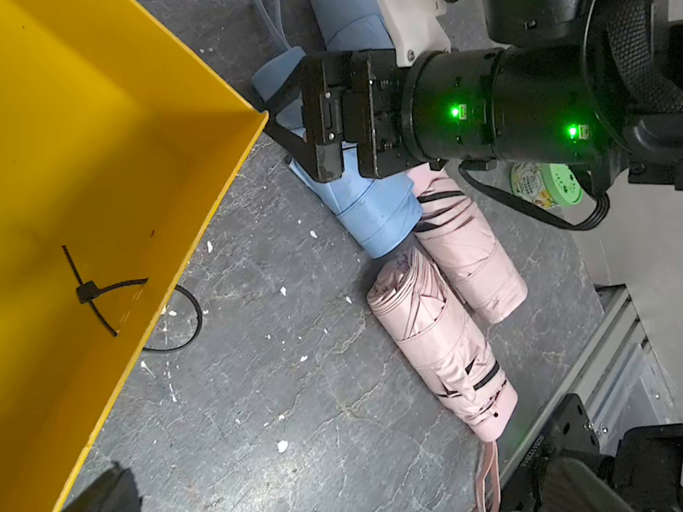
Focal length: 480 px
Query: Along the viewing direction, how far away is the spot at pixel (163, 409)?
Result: Close to 28.8 cm.
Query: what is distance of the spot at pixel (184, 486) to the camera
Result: 28.9 cm from the camera.
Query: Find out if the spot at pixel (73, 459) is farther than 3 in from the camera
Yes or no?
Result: Yes.
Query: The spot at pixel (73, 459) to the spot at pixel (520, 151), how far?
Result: It comes to 21.4 cm.
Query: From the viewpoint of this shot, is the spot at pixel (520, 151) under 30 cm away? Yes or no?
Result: Yes.
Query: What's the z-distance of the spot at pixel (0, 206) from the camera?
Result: The camera is 21.2 cm from the spot at pixel (0, 206).
